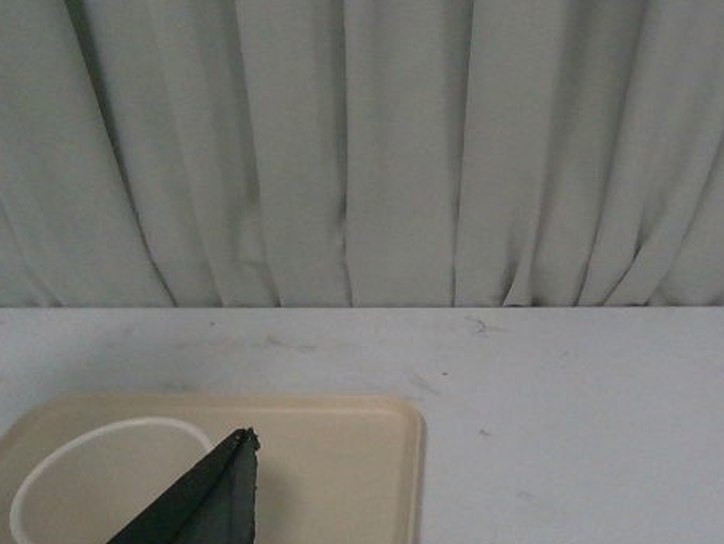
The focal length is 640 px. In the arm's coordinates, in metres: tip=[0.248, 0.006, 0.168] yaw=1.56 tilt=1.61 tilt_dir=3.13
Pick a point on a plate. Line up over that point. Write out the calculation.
Plate: at (345, 506)
Where the gripper would land: below the picture
Gap right in the picture ≈ -0.075 m
Gap up in the picture ≈ 0.227 m
Picture right, in the arm's axes = (cos(yaw), sin(yaw)) = (cos(1.56), sin(1.56)) = (0.011, 1.000)
Picture up, in the arm's axes = (-sin(yaw), cos(yaw)) = (-1.000, 0.011)
Move = gap right · picture right + gap up · picture up = -0.075 · (0.011, 1.000) + 0.227 · (-1.000, 0.011) = (-0.228, -0.073) m
New position = tip + move = (0.248, 0.006) + (-0.228, -0.073) = (0.020, -0.067) m
Length of the move = √((-0.228)² + (-0.073)²) = 0.239 m
Already lined up (within 0.02 m)? 0.239 ≥ 0.02, so no
